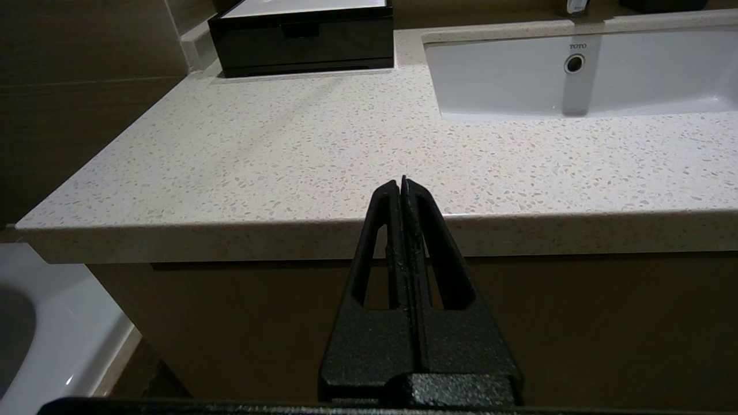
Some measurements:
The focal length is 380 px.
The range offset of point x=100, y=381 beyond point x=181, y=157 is 0.12 m.
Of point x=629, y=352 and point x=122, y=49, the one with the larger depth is point x=122, y=49.
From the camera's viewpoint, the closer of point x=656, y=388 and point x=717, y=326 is point x=717, y=326.
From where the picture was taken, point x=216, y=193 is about 0.28 m away.
